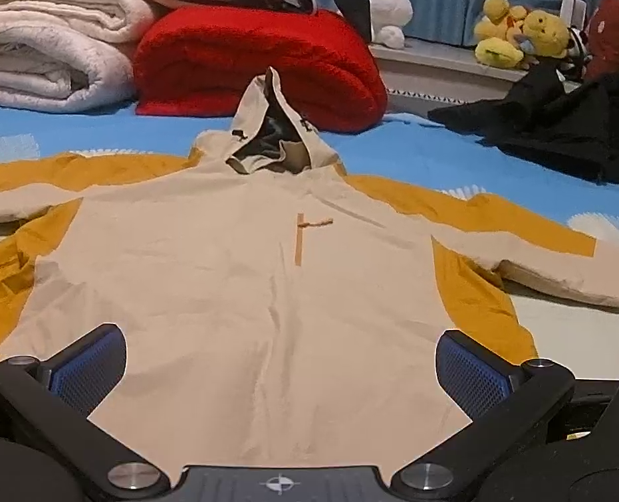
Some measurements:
Q1. closer to camera: pixel [392, 108] or pixel [377, 141]?
[A] pixel [377, 141]
[B] pixel [392, 108]
A1. A

Q2. What's the distance between pixel [589, 305] and pixel [135, 429]?
[A] 0.522 m
[B] 1.329 m
[C] 0.833 m
[D] 0.327 m
A2. A

Q3. depth from camera for pixel [135, 429]
[A] 0.160 m
[B] 0.322 m
A3. B

Q4. From the camera, how far is pixel [74, 129]?
[A] 0.448 m
[B] 0.950 m
A4. B

Q5. How far back from the lens is pixel [49, 273]?
[A] 0.693 m
[B] 0.442 m
[C] 0.282 m
A5. B

Q6. Tell me how far it is between pixel [280, 279] and pixel [49, 273].
[A] 0.237 m
[B] 0.467 m
[C] 1.812 m
[D] 0.920 m
A6. A

